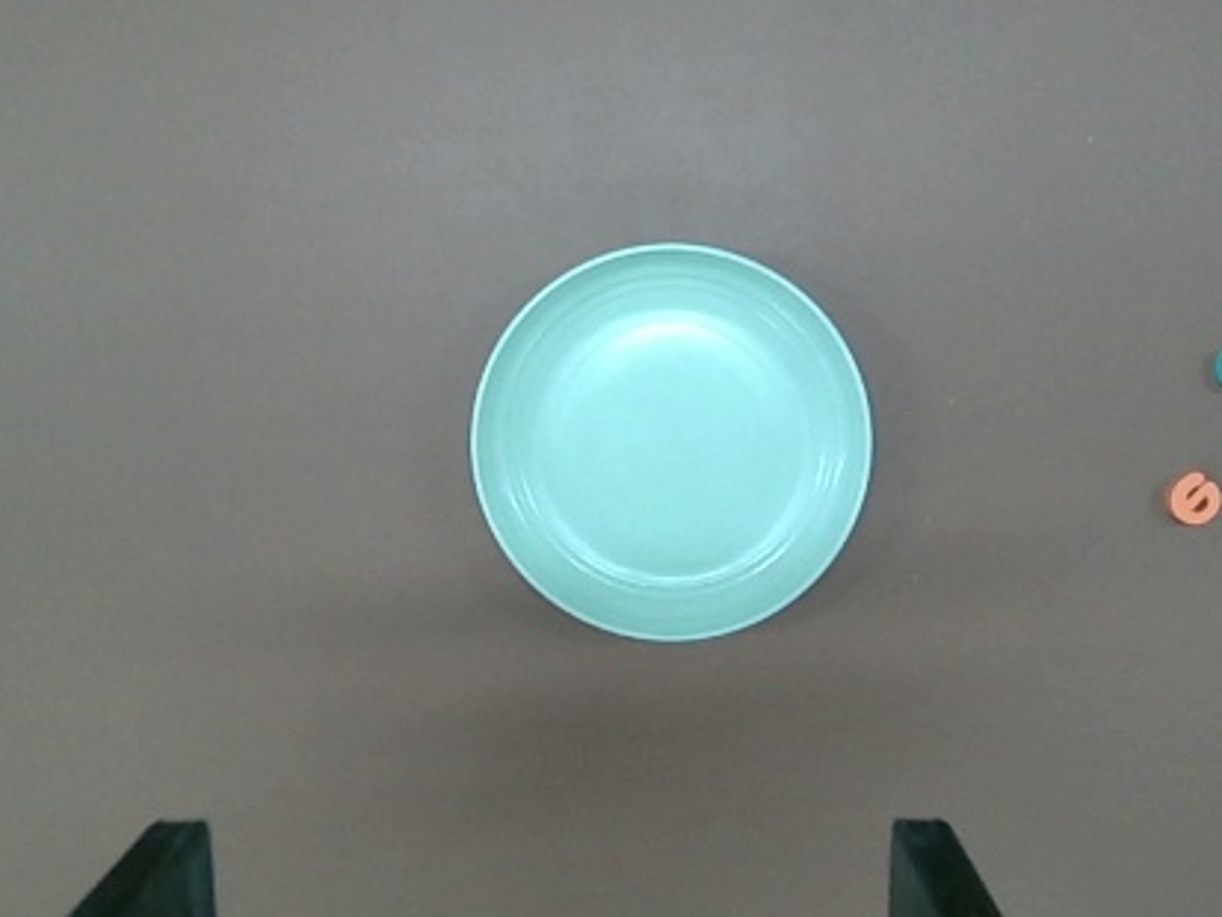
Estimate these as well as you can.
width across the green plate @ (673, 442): 19.5 cm
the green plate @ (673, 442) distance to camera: 58.2 cm
